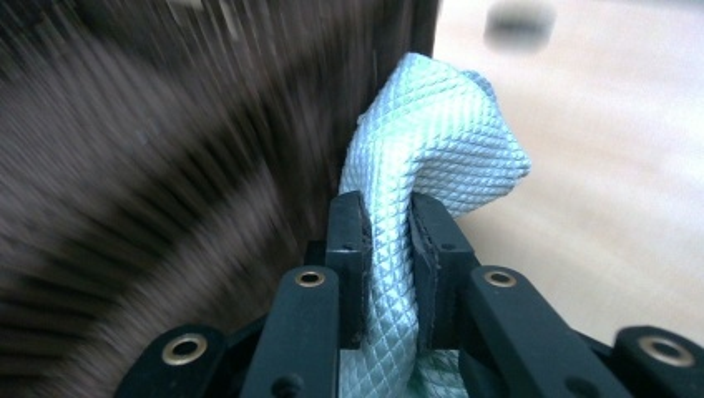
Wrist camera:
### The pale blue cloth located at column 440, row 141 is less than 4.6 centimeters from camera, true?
no

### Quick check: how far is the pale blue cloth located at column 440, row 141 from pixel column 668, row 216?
roughly 15.6 centimeters

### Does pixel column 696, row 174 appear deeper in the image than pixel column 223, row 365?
yes

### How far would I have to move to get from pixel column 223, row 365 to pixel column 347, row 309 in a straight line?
roughly 2.8 centimeters

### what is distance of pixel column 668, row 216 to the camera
roughly 17.6 centimeters

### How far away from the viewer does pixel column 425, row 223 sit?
roughly 8.4 centimeters

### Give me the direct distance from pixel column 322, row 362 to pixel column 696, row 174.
roughly 23.3 centimeters

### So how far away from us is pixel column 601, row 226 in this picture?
roughly 17.7 centimeters

